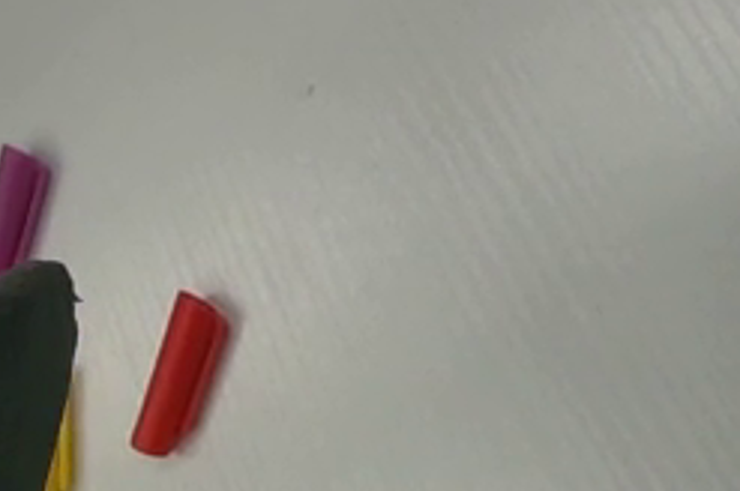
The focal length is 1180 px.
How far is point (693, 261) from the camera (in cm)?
26.0
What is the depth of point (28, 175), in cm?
33.2
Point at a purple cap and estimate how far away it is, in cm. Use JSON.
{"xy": [19, 196], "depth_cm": 33.0}
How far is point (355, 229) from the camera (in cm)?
29.5
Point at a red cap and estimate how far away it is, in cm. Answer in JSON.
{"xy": [199, 324], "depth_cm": 29.9}
